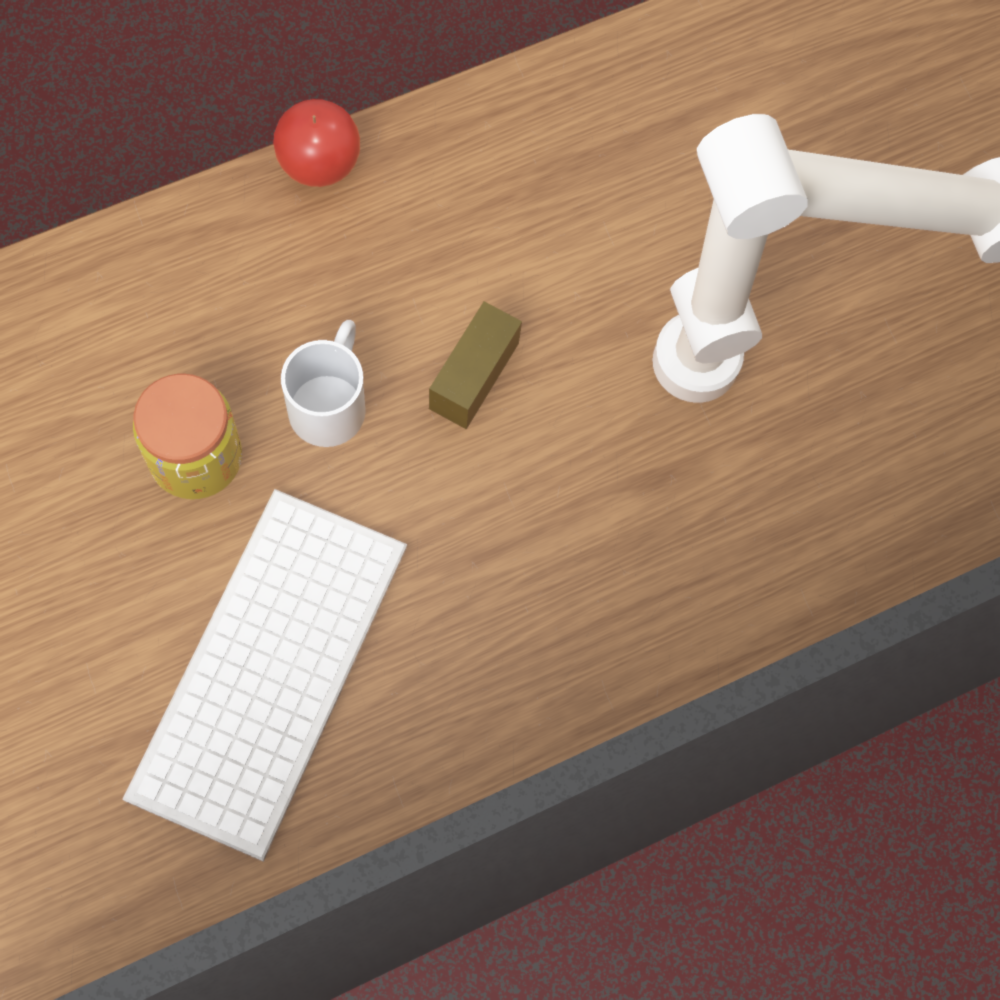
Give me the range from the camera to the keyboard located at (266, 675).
1.4m

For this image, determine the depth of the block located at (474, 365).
1.5m

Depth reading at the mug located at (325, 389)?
1.5m

